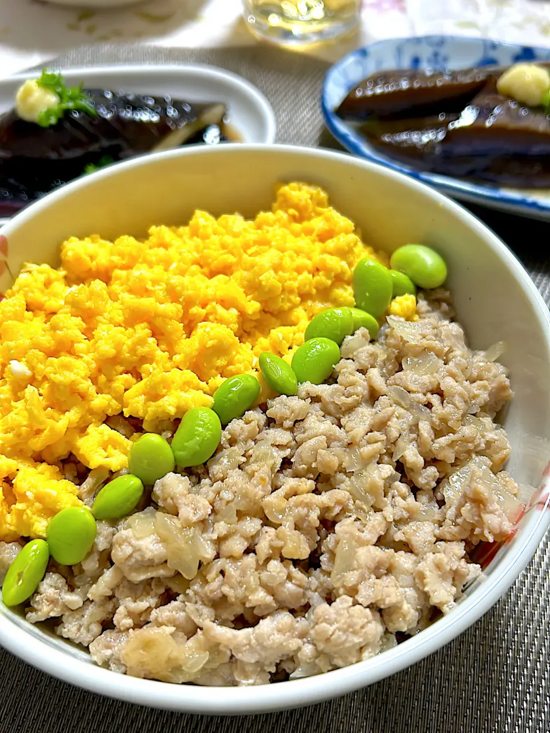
Looking at the edamame bean at (372, 287), how wide is it?

approx. 1 centimetre

Looking at the ground meat topping at (304, 522), how wide is it?

approx. 6 centimetres

Looking at the parsley sprig at (65, 98), how wide is it?

approx. 2 centimetres

What's the range from the camera to the glazed eggplant at (413, 93)?

approx. 34 centimetres

